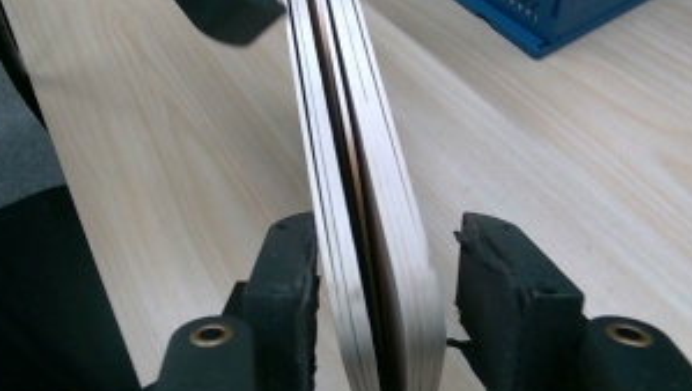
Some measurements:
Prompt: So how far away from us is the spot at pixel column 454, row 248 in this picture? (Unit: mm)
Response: approximately 214 millimeters

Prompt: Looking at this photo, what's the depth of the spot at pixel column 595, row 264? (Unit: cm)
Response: approximately 20.2 centimeters

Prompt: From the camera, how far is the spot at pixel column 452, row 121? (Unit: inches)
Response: approximately 10.1 inches

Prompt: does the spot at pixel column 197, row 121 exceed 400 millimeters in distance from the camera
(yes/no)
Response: no

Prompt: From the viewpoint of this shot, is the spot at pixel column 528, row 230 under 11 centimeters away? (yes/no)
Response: no

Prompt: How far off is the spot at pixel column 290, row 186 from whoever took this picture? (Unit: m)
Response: approximately 0.245 meters

